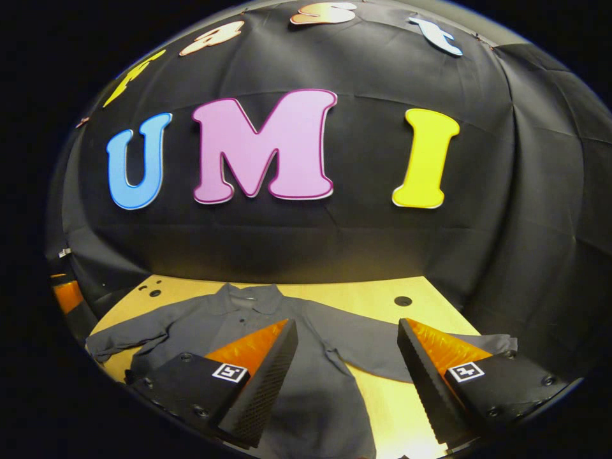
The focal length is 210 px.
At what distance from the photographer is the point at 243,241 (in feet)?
1.90

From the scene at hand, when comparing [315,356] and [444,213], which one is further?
[444,213]

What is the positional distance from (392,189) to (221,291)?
62.8 centimetres

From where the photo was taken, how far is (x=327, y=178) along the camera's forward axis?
49.7cm

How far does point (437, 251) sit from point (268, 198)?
0.58 m

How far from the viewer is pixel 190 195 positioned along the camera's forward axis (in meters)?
0.51

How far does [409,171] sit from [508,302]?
619 mm

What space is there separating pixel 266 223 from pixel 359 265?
1.048ft

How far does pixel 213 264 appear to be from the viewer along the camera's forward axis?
614 millimetres

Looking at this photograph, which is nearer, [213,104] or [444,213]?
[213,104]

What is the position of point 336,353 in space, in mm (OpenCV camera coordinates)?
(50, 283, 340)

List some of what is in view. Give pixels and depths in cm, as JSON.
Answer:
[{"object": "shirt", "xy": [234, 322], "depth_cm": 46.7}]

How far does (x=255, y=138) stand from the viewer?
0.45m

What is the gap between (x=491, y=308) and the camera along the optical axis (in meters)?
0.45

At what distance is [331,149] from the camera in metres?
0.47

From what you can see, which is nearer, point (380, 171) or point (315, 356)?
point (315, 356)

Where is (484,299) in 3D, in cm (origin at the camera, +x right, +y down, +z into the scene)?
(63.9, 29.8, 49.3)

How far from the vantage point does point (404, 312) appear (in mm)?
488
